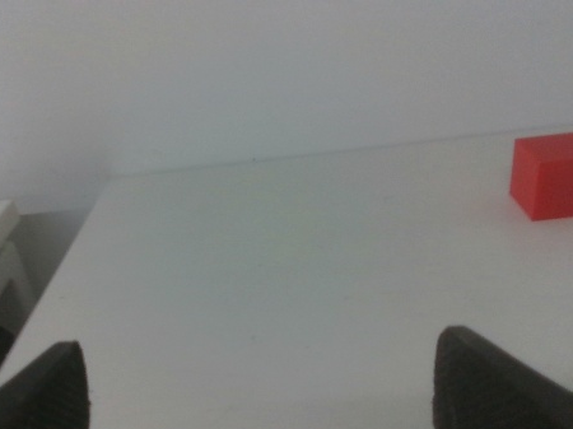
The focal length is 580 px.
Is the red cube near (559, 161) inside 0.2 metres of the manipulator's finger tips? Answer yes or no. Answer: No
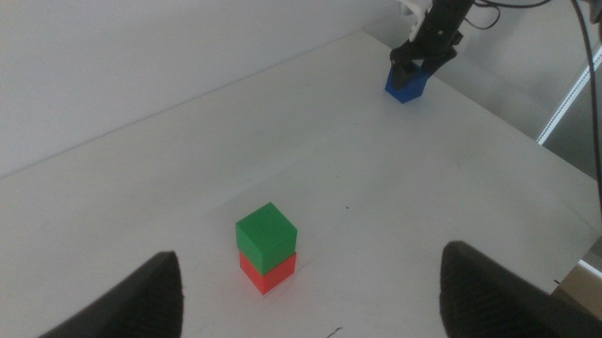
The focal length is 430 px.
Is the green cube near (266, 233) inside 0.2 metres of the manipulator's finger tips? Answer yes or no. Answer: No
